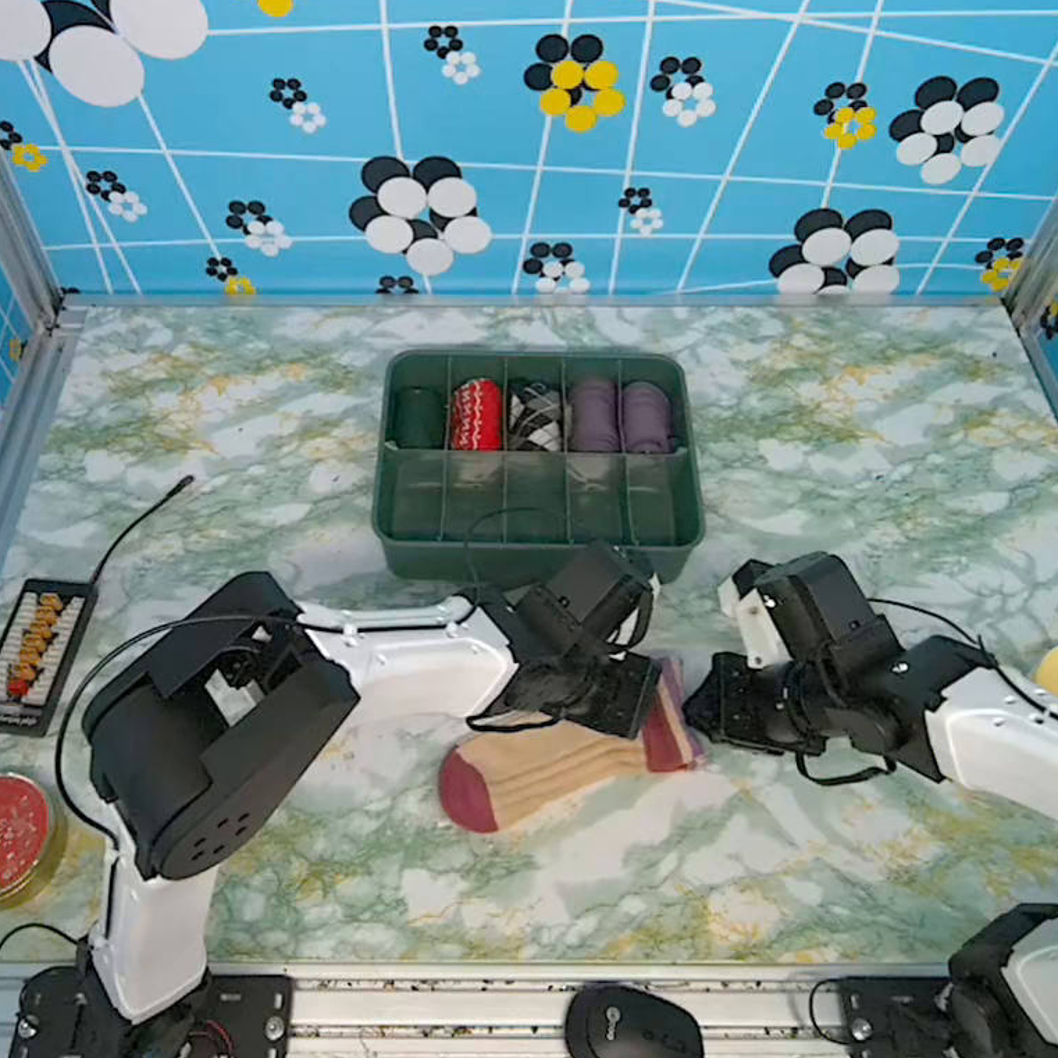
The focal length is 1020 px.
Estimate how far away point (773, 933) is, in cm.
79.8
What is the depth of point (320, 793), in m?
0.87
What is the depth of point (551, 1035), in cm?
76.1
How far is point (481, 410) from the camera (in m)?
1.05
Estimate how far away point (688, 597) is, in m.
0.98
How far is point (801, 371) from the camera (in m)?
1.16
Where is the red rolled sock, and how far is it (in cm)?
(478, 405), 105.4 cm
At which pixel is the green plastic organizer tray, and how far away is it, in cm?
(597, 516), 104.4 cm
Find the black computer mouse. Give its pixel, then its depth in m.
(626, 1032), 0.729 m
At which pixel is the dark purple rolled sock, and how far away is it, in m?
(647, 409), 1.042 m
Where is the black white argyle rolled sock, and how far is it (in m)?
(533, 408), 1.040 m
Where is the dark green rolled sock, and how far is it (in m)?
(419, 410), 1.057 m
